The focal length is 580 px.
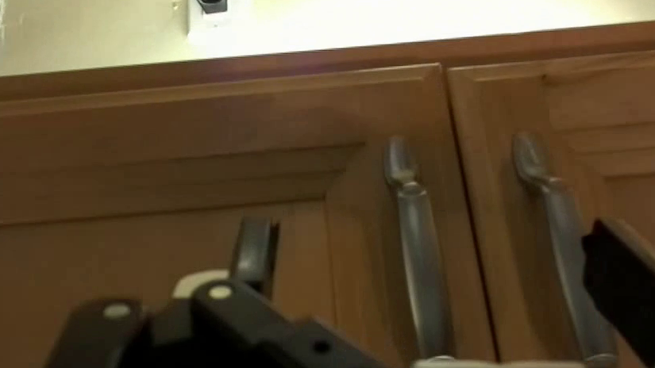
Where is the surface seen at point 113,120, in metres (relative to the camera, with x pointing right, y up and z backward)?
(-0.098, 0.029, -0.267)

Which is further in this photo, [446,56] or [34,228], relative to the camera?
[446,56]

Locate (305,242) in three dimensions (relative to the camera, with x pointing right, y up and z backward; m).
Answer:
(-0.009, -0.024, -0.242)

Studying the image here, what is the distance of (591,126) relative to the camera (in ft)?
0.811

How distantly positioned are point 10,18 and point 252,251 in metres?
0.718

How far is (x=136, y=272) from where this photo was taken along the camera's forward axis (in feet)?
0.789

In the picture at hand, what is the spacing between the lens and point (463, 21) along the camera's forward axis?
0.685 m

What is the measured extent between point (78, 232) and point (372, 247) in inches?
4.97

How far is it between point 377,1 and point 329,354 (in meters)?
0.660

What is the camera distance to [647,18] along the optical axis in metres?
0.673

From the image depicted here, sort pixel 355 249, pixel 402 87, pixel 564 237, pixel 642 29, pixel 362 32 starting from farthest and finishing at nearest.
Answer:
pixel 362 32 > pixel 642 29 > pixel 402 87 > pixel 355 249 > pixel 564 237

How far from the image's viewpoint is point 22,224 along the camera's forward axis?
0.252 meters

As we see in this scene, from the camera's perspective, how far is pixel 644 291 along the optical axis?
0.435ft

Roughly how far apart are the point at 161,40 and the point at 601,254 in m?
0.631

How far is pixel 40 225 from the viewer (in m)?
0.252

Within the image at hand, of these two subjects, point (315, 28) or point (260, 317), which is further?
point (315, 28)

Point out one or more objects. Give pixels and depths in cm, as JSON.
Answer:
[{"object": "metal bar handle", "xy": [423, 254], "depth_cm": 21.9}]

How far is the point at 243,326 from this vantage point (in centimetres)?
10.3
